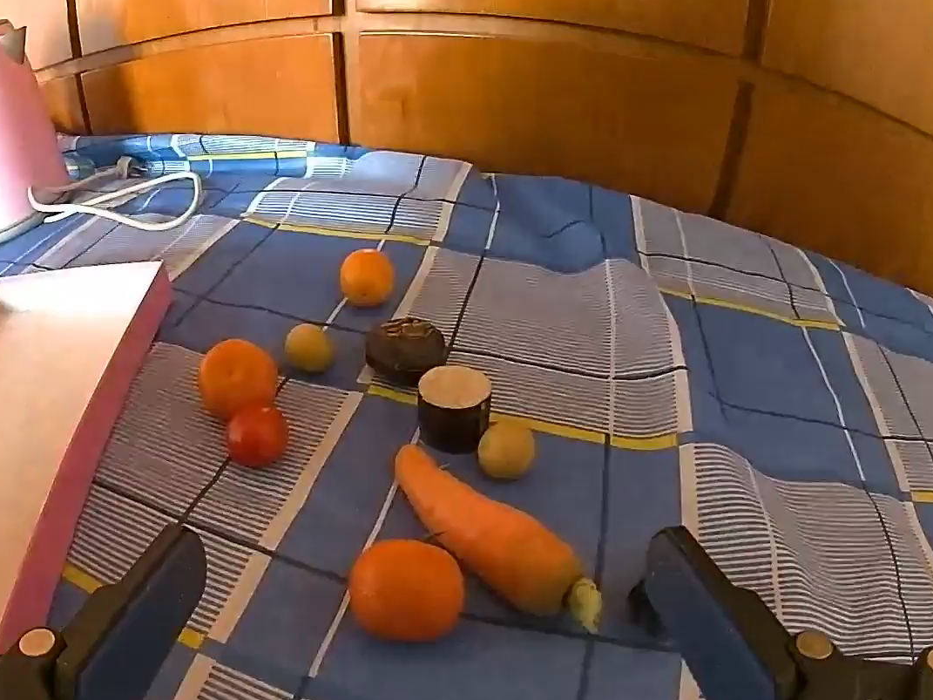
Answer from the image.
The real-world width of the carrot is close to 29 millimeters.
